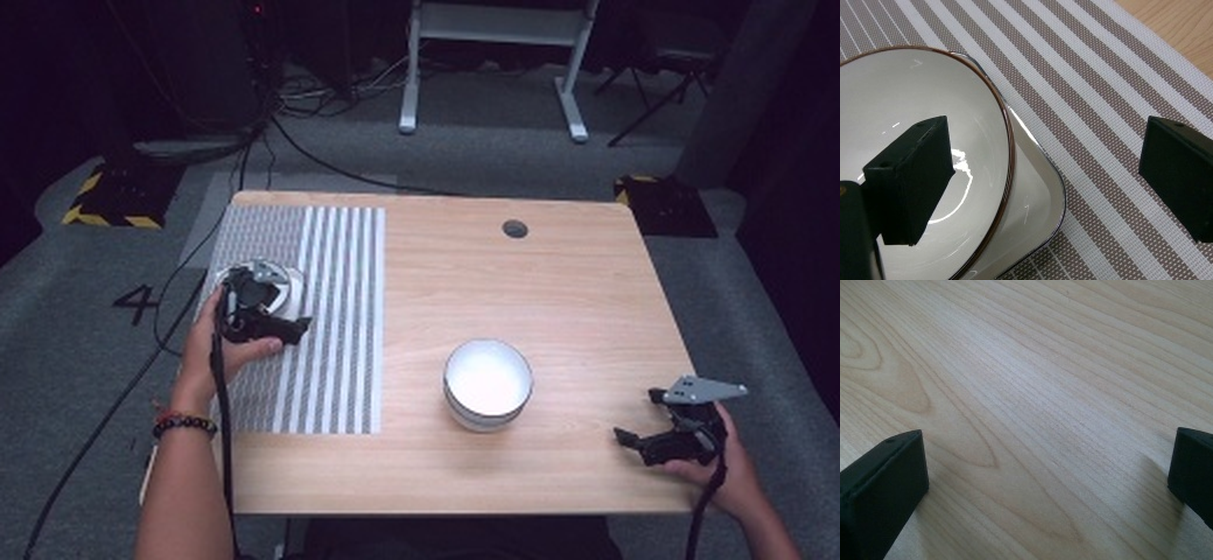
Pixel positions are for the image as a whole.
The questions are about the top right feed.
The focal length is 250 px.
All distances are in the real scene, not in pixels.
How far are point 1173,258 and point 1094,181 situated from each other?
0.203ft

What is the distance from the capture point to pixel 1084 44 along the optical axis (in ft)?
0.67

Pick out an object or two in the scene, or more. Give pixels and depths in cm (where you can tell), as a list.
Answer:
- brown-rimmed bowl (842,116)
- white squarish dish (1035,204): 16.2 cm

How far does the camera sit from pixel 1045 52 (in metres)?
0.21

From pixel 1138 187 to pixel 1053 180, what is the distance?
5.6cm

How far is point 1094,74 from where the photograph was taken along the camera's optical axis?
19.3 centimetres

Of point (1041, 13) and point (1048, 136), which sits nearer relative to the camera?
point (1048, 136)

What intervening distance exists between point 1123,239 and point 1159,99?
0.10m

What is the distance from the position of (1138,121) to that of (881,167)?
0.16m

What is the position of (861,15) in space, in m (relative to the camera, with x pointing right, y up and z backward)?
(-0.158, 0.119, -0.244)

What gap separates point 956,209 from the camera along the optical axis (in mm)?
166

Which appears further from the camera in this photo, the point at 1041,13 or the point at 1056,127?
the point at 1041,13

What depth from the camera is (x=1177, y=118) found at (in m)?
0.17

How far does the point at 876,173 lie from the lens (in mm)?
67

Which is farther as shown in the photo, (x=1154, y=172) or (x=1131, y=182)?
(x=1131, y=182)

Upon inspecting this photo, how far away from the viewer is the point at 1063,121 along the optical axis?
0.598 ft

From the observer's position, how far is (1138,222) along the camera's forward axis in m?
0.15

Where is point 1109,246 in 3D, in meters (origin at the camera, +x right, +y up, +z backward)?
(0.050, -0.064, -0.151)
